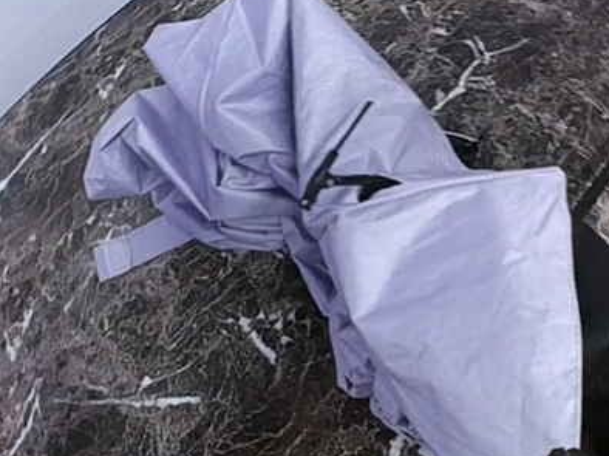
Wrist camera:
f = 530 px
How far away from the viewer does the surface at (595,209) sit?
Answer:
13 in
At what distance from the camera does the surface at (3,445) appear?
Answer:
13 in
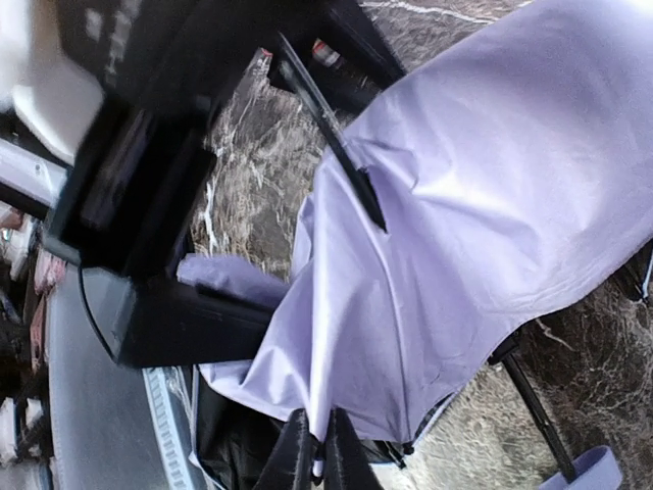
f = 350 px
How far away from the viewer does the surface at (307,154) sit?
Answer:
14 in
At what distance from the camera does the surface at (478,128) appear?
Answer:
3 in
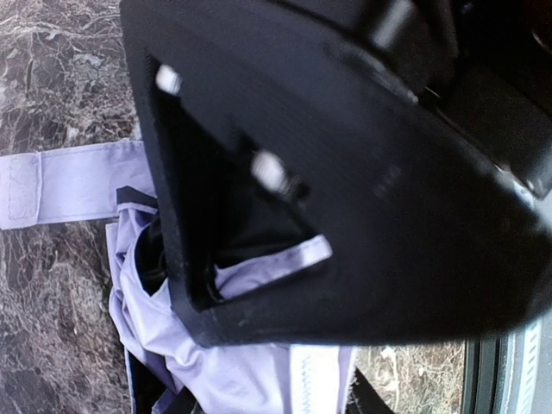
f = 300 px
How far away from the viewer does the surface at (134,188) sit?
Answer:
4 in
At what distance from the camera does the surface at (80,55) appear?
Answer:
4 in
